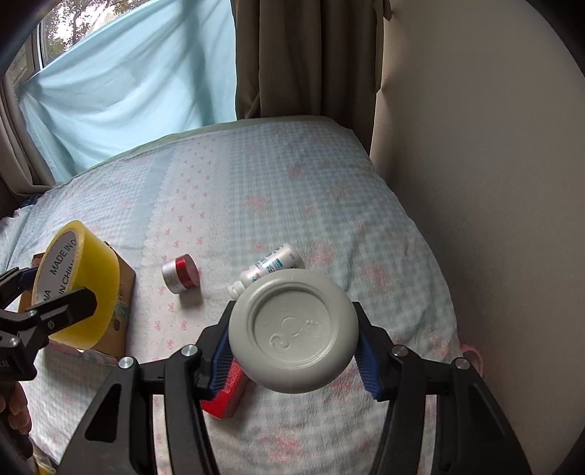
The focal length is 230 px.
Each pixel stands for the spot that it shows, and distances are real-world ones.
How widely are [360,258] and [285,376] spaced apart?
290 millimetres

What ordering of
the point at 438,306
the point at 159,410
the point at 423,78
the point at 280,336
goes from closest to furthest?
the point at 280,336
the point at 159,410
the point at 438,306
the point at 423,78

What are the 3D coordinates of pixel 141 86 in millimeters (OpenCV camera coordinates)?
(-623, -645, 615)

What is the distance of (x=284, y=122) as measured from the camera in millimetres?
615

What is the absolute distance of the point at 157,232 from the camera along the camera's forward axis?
0.390 m

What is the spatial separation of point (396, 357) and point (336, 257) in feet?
0.906

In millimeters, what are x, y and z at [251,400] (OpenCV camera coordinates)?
(-52, 201, 221)

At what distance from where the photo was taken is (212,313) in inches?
11.81

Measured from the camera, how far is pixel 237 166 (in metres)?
0.502

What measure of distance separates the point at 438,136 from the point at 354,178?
0.257 meters

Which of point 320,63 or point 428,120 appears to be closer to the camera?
point 428,120

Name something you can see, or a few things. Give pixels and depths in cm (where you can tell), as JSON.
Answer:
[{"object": "bed", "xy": [274, 183], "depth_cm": 45.7}, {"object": "white plastic bottle", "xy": [292, 329], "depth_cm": 8.2}, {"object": "beige wall", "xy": [476, 183], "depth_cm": 33.7}, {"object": "light blue sheet", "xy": [127, 91]}, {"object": "brown curtain", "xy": [303, 54]}]

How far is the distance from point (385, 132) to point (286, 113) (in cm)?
34.9

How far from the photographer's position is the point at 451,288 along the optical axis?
0.436 metres

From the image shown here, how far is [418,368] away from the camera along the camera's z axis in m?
0.059

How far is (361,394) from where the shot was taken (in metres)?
0.217

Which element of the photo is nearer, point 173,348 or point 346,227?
point 173,348

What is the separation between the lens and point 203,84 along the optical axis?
2.348 ft
